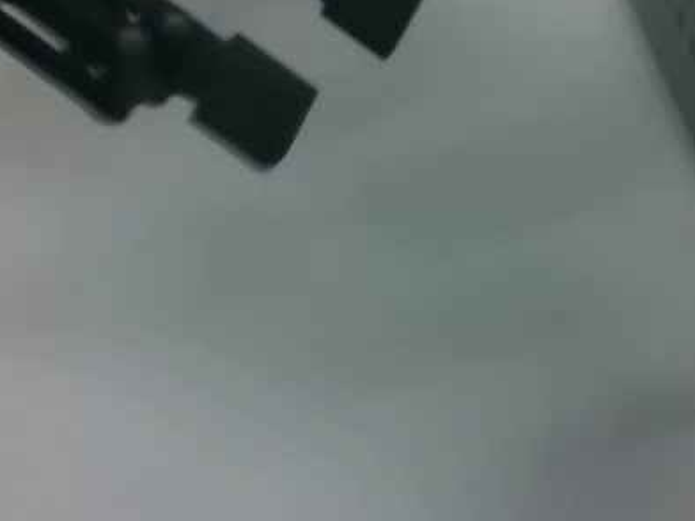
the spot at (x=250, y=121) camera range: 17.4 cm
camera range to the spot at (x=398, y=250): 32.8 cm
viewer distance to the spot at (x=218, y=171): 34.7 cm
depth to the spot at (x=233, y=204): 34.1 cm
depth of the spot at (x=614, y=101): 34.2 cm
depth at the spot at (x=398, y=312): 31.9 cm
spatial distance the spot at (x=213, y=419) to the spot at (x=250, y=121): 15.5 cm
